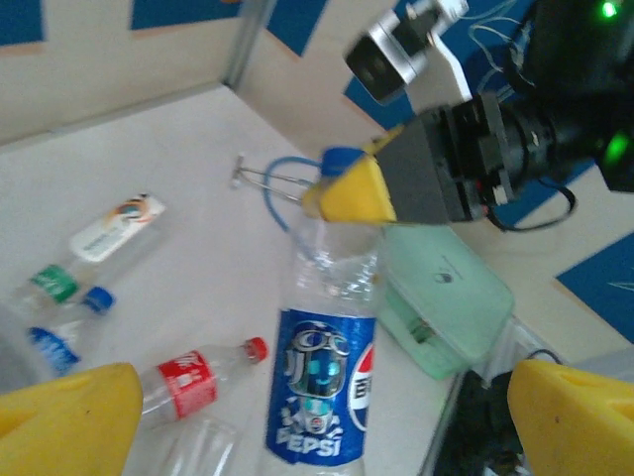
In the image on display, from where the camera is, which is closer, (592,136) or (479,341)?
(592,136)

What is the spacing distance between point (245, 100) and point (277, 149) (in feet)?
0.643

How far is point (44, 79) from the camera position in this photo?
20.76 inches

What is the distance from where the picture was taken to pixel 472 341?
1.907 feet

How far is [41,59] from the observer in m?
0.504

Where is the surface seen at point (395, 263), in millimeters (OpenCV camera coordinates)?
(122, 40, 609)

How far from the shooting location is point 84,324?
40.9 centimetres

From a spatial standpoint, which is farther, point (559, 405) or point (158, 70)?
point (158, 70)

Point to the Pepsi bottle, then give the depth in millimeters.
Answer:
(322, 382), 199 millimeters

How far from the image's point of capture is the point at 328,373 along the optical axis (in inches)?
7.86

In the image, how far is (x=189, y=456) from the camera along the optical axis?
0.410m

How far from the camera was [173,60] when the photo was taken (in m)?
0.702

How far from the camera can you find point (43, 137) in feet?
1.859

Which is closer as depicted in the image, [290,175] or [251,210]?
[251,210]

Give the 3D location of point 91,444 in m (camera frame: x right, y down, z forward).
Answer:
(-0.045, 0.041, 0.076)

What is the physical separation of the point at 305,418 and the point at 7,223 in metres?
0.473

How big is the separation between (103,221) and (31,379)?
182mm

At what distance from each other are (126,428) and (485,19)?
70.3 cm
